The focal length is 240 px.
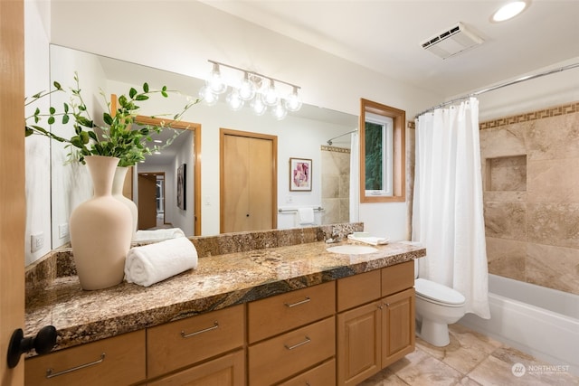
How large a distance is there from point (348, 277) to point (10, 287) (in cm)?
125

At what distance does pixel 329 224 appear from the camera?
1984 mm

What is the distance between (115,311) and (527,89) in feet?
11.8

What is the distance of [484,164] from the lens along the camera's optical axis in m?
2.65

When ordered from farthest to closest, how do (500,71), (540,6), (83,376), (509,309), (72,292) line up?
(500,71) > (509,309) > (540,6) > (72,292) > (83,376)

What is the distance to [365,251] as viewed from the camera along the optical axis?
1637mm

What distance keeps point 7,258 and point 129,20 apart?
138 centimetres

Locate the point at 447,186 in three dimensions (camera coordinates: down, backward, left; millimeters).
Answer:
(-60, -2223, -1490)

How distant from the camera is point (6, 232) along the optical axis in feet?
1.48

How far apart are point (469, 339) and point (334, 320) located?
64.2 inches

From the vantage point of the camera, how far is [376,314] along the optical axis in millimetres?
1426

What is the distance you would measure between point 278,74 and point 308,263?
1359 mm

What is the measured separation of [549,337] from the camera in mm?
1715

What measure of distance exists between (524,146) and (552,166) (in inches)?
11.5

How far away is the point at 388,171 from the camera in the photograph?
2.56 m

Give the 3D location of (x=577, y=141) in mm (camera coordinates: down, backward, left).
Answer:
(-445, -2033, -2488)

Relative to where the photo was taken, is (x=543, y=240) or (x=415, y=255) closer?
(x=415, y=255)

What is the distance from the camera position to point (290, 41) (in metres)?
1.80

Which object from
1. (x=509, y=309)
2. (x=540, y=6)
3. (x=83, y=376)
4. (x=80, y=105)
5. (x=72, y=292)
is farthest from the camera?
(x=509, y=309)

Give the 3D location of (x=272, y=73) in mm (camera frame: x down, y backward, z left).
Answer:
(-876, -1727, 123)

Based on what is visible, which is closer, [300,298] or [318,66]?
[300,298]

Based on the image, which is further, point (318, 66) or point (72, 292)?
point (318, 66)

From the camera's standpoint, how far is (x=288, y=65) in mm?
1791
